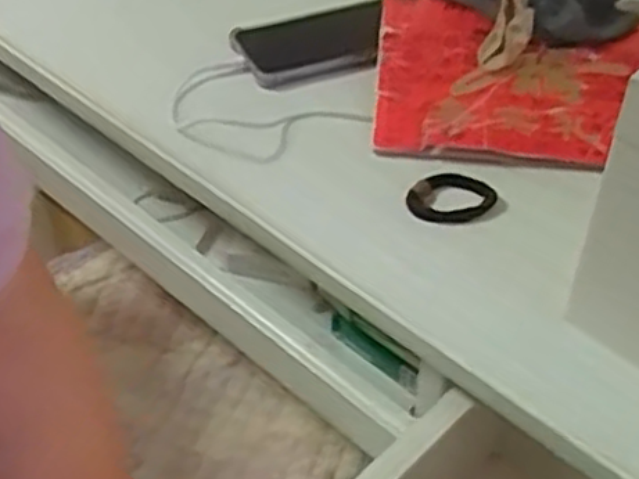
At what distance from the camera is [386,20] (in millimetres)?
755

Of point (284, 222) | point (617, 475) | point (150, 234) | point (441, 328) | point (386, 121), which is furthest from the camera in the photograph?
point (150, 234)

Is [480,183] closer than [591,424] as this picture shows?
No

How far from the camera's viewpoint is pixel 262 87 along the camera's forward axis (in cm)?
74.6

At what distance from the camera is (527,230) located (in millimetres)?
626

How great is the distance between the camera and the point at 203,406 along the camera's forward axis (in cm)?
96.7

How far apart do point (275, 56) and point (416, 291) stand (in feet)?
0.968

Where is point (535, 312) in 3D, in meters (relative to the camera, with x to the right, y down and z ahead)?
(0.140, 0.047, 0.572)

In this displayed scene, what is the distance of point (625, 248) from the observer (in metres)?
0.504

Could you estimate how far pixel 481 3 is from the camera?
0.738 m

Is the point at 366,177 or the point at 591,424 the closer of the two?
the point at 591,424

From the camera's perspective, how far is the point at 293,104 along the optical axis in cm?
73.0

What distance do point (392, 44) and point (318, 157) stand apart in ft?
0.405

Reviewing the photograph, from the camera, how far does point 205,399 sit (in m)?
0.967

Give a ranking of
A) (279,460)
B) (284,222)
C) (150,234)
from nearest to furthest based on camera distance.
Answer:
(284,222), (150,234), (279,460)

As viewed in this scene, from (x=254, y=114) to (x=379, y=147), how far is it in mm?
112

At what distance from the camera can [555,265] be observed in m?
0.599

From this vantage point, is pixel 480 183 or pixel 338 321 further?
pixel 338 321

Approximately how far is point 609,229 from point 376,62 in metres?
0.295

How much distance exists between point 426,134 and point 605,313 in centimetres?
20.6

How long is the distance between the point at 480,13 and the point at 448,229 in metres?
0.217

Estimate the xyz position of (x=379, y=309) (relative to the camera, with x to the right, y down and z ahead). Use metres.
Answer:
(0.039, 0.046, 0.580)

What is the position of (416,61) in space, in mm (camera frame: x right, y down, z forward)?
(78, -141, 719)
